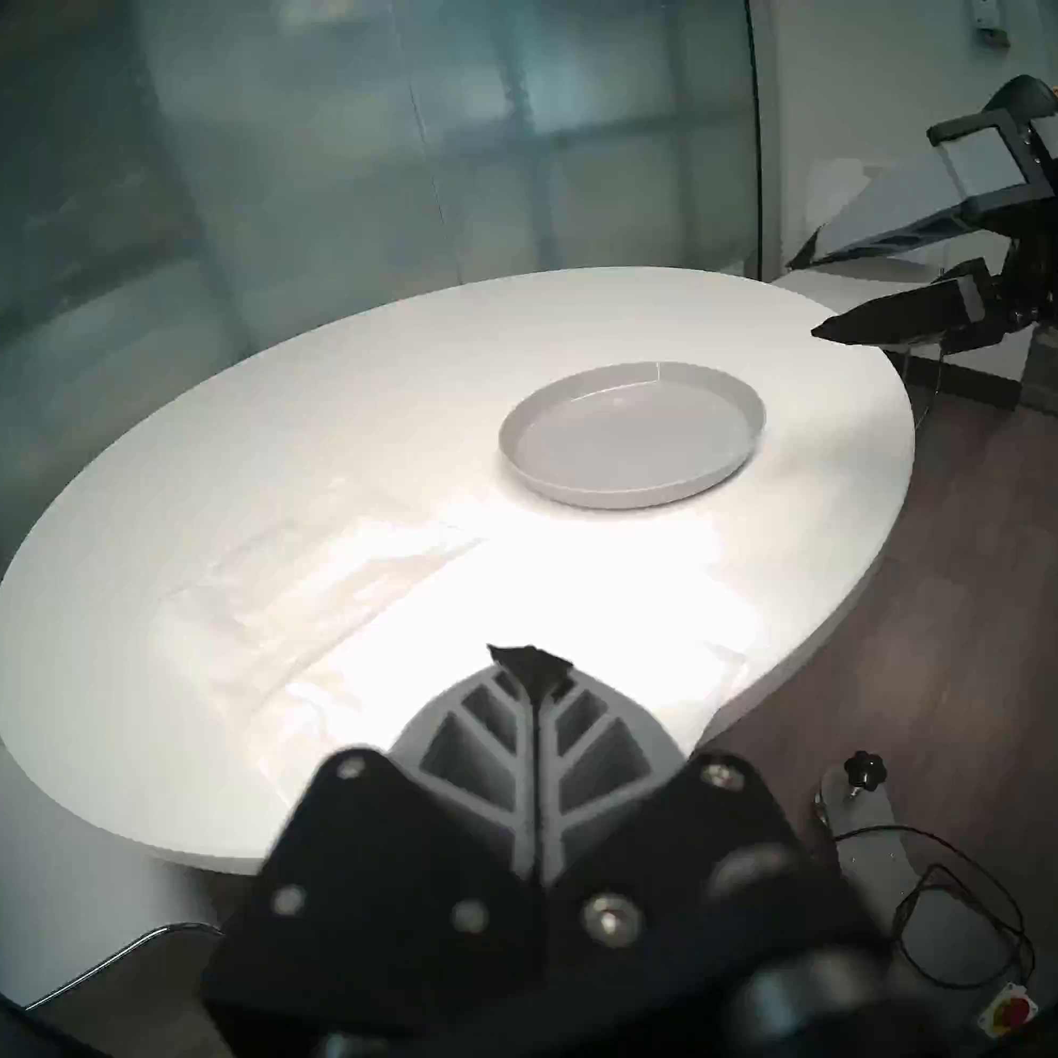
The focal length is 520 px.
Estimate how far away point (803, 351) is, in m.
0.445
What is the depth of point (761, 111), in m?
1.537
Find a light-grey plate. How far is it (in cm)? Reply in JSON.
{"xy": [624, 435], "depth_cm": 38.0}
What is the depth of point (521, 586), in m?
0.279
